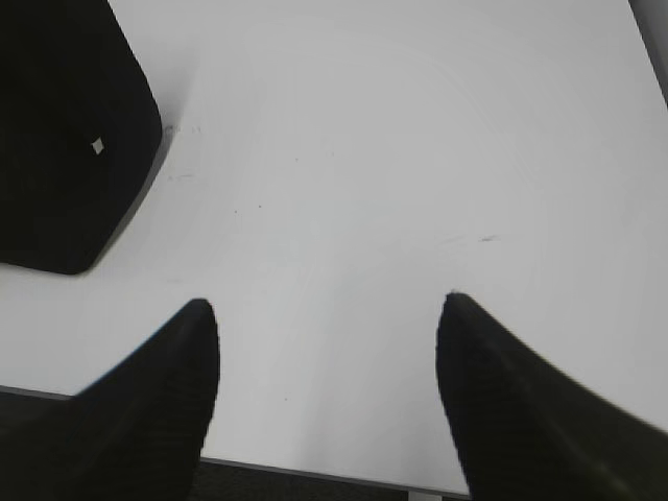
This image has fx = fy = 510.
Relative to the camera, the bag at (x=63, y=137) sits at a depth of 13.6 inches.
From the lens, the spot at (x=30, y=149) is about 12.6 inches away.
Comparing the spot at (x=181, y=384) and the spot at (x=368, y=16), the more distant object is the spot at (x=368, y=16).
The camera depth at the spot at (x=327, y=110) is 19.1 inches.
Out of the spot at (x=124, y=483) and the spot at (x=405, y=251), closest to the camera is the spot at (x=124, y=483).
Between the bag at (x=63, y=137) and the spot at (x=457, y=462), the distance is 13.0 inches.
The spot at (x=457, y=462) sits 12.4 inches from the camera.
